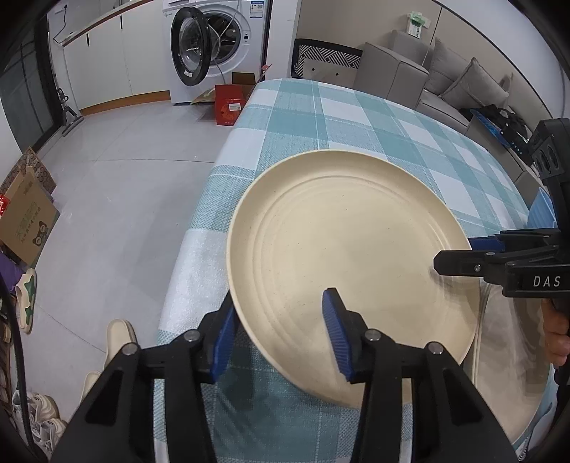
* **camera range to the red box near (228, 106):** 92 centimetres.
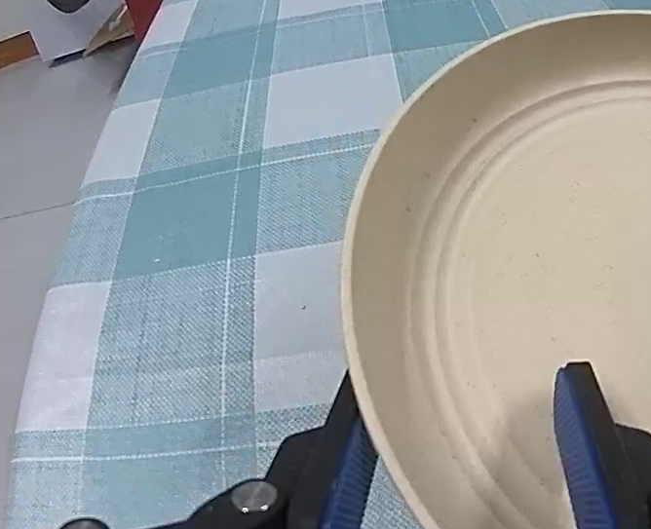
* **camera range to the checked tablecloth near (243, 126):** 33 centimetres.
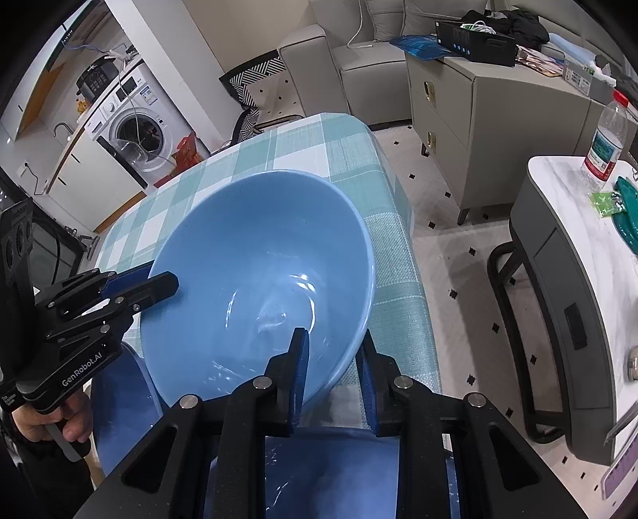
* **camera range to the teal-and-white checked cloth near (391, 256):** 20 centimetres.
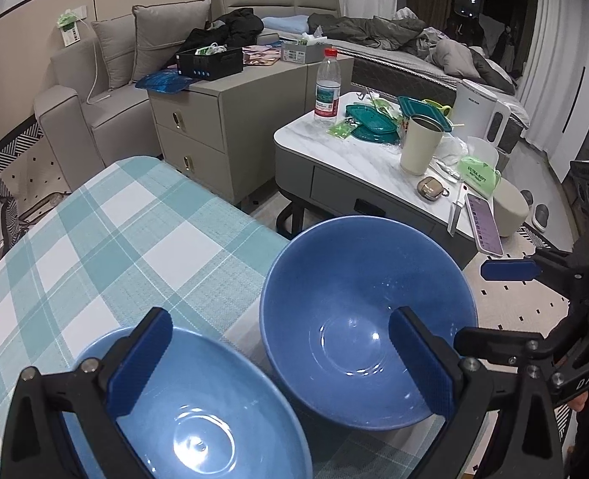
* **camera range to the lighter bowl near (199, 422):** 15 centimetres.
